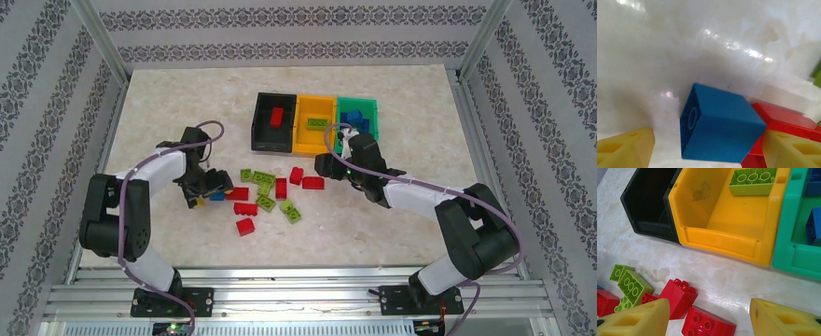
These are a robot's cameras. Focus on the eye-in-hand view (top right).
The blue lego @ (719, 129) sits 0.030m from the gripper's fingertips.
